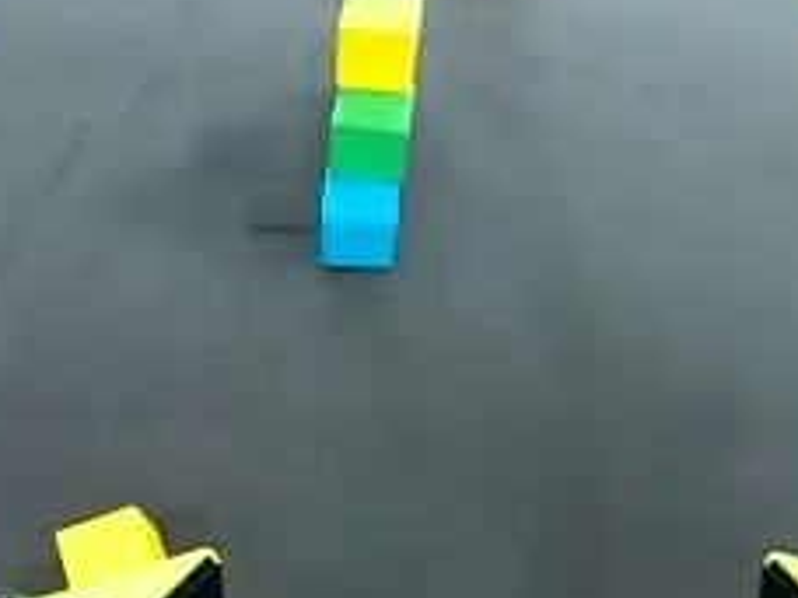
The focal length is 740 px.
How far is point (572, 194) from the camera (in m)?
0.356
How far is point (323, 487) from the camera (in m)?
0.255
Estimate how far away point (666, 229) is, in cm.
35.4
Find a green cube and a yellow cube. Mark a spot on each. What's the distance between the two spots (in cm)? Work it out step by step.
Green cube: at (372, 124), depth ≈ 27.7 cm
Yellow cube: at (379, 19), depth ≈ 26.9 cm
Gap across the image ≈ 4.1 cm
Depth gap = 27.7 − 26.9 = 0.8 cm
Straight-line distance = √(gap across the image² + depth gap²) = √(4.1² + 0.8²) = 4.2 cm
